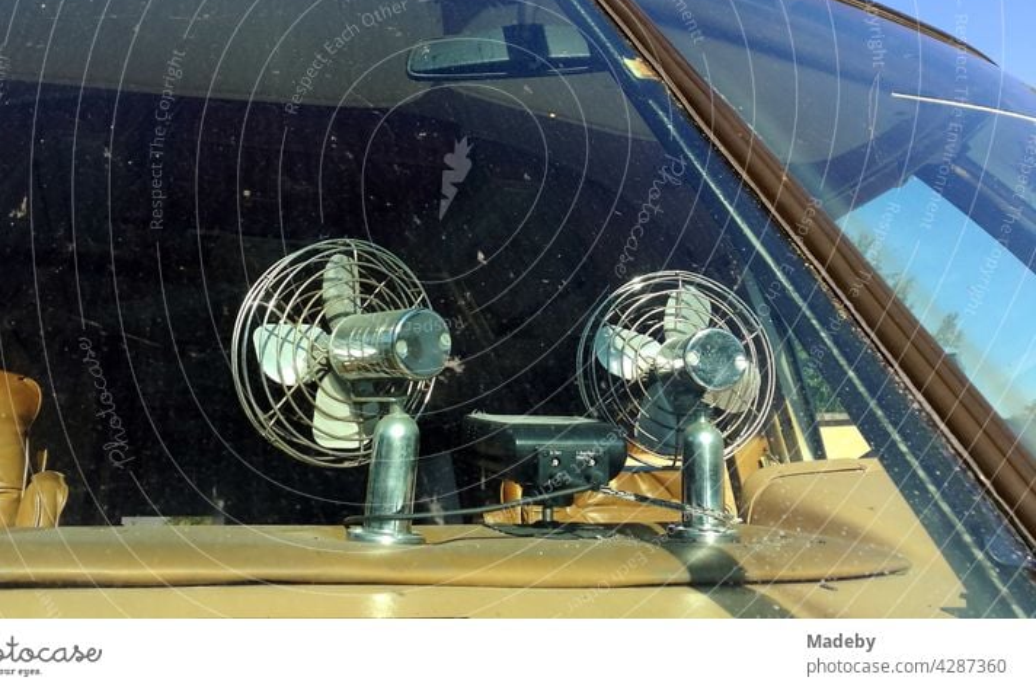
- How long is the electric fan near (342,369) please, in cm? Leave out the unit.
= 24
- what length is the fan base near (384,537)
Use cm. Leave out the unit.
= 5
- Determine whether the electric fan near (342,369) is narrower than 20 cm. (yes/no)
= yes
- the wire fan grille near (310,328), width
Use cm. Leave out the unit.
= 18
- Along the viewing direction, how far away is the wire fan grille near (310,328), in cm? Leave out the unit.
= 137
